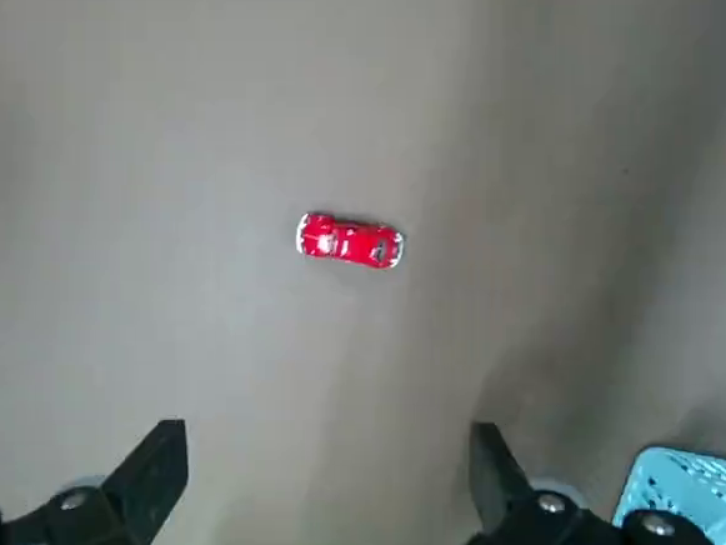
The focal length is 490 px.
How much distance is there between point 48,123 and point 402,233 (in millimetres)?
414

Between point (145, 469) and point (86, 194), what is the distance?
52.4cm

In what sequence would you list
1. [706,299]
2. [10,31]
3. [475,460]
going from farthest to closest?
1. [706,299]
2. [10,31]
3. [475,460]

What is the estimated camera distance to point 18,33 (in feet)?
1.676

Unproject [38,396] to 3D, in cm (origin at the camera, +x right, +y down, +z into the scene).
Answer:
(-40.6, 15.6, 59.6)

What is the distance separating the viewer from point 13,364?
0.587m

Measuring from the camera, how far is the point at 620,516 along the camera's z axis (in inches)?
24.00

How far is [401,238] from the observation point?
546 millimetres

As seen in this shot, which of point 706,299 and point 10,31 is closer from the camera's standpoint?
point 10,31

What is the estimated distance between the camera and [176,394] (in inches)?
23.42

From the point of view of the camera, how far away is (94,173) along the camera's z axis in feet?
1.774

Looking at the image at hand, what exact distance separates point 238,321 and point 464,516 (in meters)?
0.385

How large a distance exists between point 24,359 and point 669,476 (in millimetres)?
776

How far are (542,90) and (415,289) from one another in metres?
0.257

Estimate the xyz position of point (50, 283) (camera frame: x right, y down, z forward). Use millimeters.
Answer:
(-371, 13, 566)

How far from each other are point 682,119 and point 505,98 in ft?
0.642

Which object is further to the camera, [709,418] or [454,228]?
[709,418]

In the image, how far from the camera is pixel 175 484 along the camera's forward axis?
0.135 meters

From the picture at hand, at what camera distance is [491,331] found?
0.577 m

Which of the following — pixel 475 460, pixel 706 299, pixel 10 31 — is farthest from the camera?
pixel 706 299

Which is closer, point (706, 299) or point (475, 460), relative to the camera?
point (475, 460)

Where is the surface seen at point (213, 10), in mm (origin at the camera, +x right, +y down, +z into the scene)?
(-158, -277, 506)

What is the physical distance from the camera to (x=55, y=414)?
0.601 m
